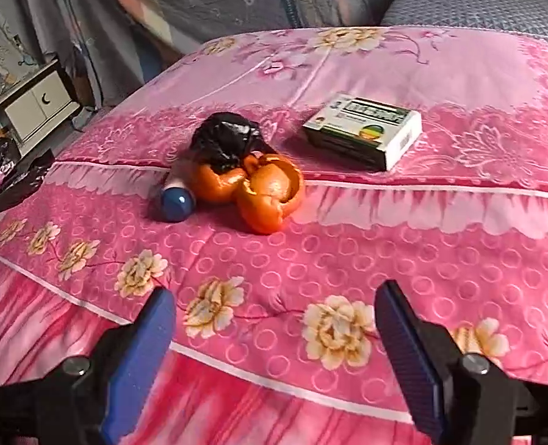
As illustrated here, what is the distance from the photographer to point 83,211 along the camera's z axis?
39.3 centimetres

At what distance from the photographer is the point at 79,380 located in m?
0.071

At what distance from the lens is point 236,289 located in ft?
0.853

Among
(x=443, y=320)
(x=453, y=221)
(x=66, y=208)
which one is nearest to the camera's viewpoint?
(x=443, y=320)

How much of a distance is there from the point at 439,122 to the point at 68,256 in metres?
0.396

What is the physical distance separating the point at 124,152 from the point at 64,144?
1.968m

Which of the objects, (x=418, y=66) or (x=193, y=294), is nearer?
(x=193, y=294)

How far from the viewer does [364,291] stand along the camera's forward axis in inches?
9.23

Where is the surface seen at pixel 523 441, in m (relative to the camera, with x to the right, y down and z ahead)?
(0.126, 0.115, 0.136)

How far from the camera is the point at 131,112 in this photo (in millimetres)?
554

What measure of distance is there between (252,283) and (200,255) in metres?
0.059

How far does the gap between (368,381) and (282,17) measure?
4.976 feet

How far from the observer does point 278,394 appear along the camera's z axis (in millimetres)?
198

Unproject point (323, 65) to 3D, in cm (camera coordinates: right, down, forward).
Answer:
(7.1, -22.2, 49.8)

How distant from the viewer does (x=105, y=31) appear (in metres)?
1.771

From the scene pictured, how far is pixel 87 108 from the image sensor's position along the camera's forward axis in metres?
2.284

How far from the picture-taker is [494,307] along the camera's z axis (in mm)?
193

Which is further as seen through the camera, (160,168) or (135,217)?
(160,168)

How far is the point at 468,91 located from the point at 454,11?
77.6 cm

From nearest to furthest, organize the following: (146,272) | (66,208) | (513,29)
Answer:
1. (146,272)
2. (66,208)
3. (513,29)

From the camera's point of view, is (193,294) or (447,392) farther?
(193,294)

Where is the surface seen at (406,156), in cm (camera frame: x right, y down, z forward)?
(12.0, -5.9, 32.1)

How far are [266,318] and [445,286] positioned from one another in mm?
117
